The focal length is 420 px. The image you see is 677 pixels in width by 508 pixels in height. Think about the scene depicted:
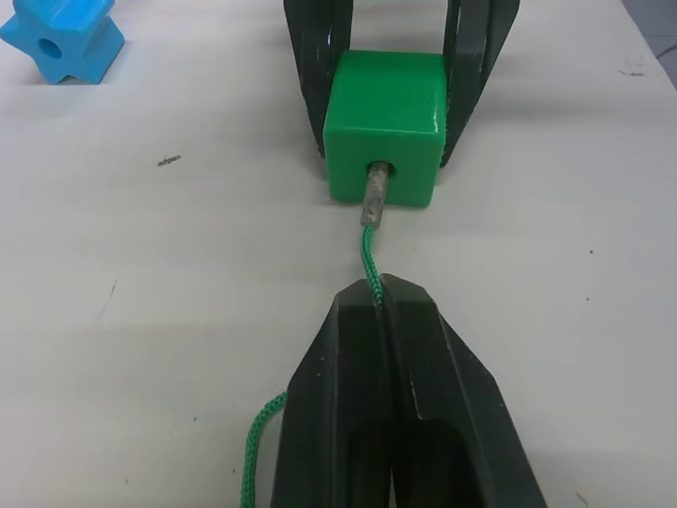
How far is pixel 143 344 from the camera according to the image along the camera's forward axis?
98mm

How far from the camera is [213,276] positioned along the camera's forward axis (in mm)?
107

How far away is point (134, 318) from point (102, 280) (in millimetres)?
17

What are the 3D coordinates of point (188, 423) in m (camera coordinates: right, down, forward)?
(-0.032, 0.036, 0.088)

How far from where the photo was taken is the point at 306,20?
10.4 centimetres

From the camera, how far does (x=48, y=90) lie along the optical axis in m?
0.161

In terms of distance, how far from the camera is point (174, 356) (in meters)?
0.096

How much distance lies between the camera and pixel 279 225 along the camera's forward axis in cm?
11.4

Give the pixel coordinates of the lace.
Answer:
(368, 249)

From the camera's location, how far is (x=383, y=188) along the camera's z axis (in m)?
0.102

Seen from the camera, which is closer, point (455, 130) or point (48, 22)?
point (455, 130)

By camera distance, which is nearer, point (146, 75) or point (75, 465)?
point (75, 465)

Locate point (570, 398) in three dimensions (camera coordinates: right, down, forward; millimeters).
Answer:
(49, 31, 87)

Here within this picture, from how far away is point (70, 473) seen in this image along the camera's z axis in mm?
85

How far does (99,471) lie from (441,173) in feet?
0.363

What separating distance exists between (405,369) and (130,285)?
0.258 ft
